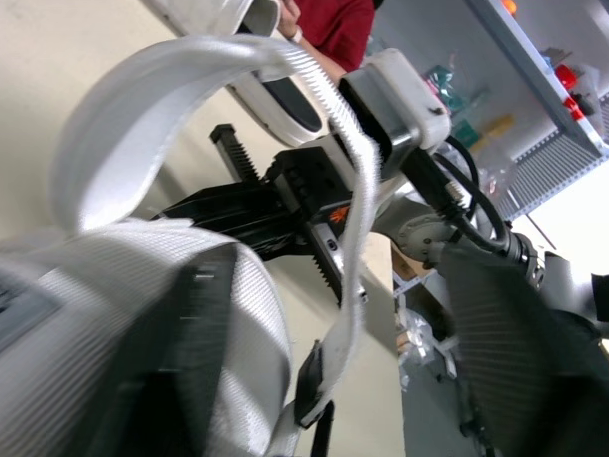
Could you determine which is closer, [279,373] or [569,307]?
[279,373]

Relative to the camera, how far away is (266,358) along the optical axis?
0.367 feet

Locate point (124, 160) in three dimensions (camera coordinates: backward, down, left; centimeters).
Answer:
(-9.9, -1.7, 4.6)

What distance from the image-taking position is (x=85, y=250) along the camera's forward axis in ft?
0.313

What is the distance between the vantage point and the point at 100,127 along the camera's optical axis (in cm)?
9.1

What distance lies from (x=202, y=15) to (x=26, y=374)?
1.108ft

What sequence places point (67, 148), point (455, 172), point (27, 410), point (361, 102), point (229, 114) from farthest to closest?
point (229, 114)
point (455, 172)
point (361, 102)
point (67, 148)
point (27, 410)

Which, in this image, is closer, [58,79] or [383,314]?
[58,79]

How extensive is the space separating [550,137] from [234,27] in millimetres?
1722

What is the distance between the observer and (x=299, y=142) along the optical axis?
0.382 m

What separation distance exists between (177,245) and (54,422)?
0.161 feet

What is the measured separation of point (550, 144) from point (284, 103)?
164.9 centimetres

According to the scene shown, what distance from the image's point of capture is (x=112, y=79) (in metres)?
0.086

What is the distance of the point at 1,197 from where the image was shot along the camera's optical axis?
150mm

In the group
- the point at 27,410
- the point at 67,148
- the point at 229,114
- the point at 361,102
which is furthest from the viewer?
the point at 229,114

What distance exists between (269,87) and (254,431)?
1.043 ft

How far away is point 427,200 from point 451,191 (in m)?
0.011

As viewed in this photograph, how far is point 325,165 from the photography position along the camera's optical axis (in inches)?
7.81

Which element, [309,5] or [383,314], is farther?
[309,5]

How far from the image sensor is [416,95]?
156 millimetres

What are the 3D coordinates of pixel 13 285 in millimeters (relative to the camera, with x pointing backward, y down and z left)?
(-82, 12, 61)

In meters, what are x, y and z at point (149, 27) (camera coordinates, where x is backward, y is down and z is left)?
(-0.314, -0.162, 0.125)

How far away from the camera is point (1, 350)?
0.243 ft
